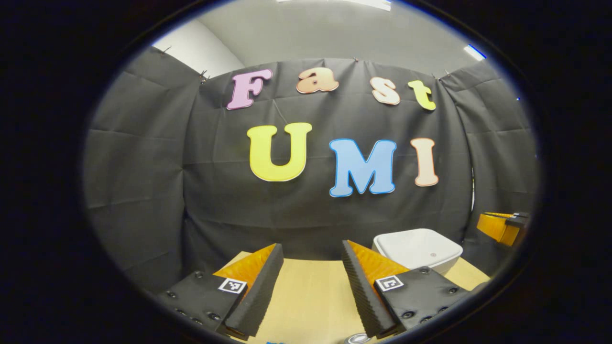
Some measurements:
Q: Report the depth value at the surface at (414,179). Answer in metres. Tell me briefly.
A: It's 0.624 m away.
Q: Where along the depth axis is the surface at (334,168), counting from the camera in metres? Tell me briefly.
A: The surface at (334,168) sits about 0.667 m away.
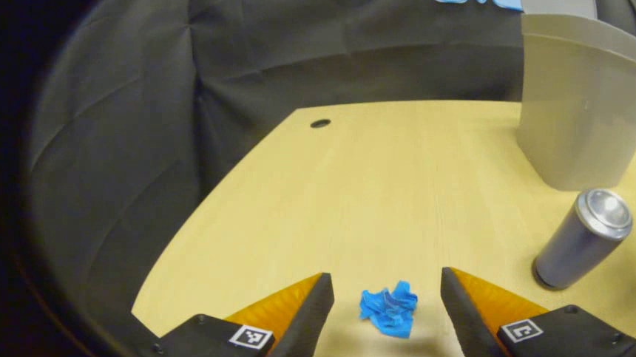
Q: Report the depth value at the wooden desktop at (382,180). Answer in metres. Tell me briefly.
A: It's 0.353 m away.
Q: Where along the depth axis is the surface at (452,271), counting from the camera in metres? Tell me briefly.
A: The surface at (452,271) sits about 0.120 m away.
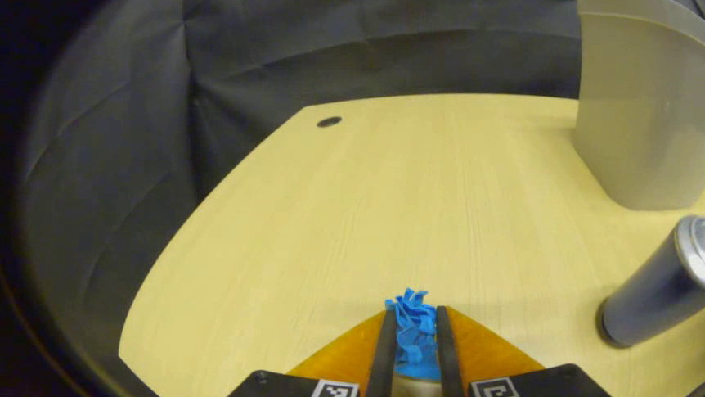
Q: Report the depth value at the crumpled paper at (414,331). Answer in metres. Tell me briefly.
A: It's 0.127 m away.
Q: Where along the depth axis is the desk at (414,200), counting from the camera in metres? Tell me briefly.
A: The desk at (414,200) sits about 0.281 m away.
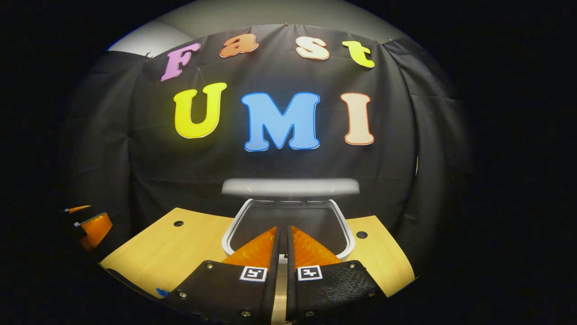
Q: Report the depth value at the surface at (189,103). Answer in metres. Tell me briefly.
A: It's 0.513 m away.
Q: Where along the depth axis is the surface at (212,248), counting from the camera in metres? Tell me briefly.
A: The surface at (212,248) sits about 0.396 m away.
